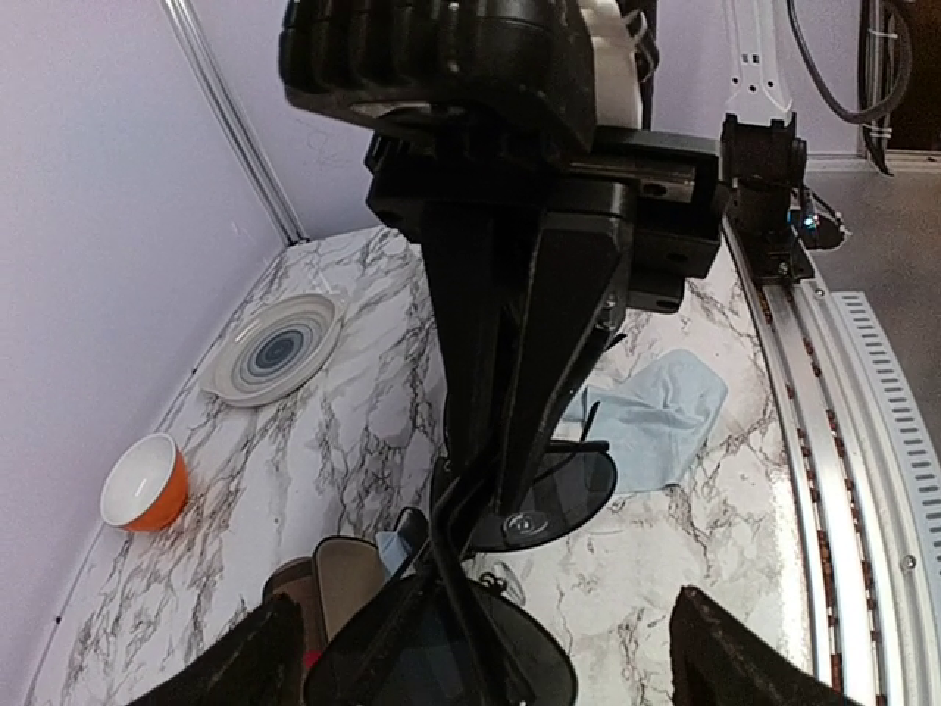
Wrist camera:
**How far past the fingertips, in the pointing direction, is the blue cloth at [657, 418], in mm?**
256 millimeters

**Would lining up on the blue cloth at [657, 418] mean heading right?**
yep

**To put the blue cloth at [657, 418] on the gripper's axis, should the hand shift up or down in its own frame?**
down

